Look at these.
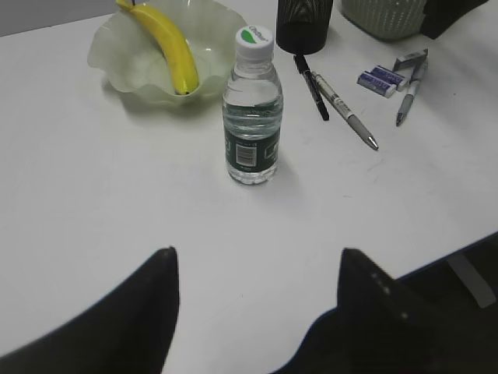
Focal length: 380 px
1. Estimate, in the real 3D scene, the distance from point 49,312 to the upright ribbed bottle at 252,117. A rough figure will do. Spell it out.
Two hundred forty-seven millimetres.
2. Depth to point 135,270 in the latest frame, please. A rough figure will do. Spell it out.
Three hundred sixty-three millimetres.
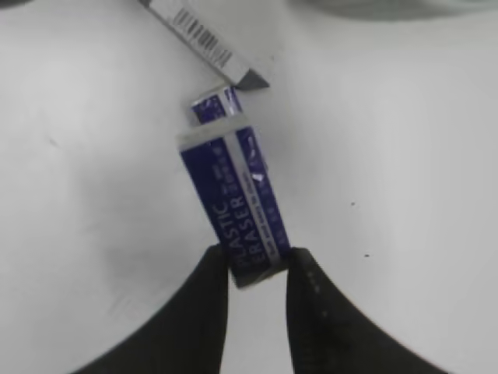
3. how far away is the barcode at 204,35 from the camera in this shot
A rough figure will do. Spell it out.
One hundred fifty-nine millimetres.
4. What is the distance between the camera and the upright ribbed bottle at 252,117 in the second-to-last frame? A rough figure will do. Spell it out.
Three hundred forty-seven millimetres.
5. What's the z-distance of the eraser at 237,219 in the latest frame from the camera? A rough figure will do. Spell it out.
One hundred four millimetres.
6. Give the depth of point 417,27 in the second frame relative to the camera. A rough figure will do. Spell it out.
One hundred seventy-nine millimetres.
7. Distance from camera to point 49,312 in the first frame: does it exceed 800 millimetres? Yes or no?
No.
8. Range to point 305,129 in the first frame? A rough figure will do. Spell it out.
Four hundred seventy-nine millimetres.
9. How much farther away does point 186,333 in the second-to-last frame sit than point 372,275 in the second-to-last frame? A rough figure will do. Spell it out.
Two hundred thirty-one millimetres.
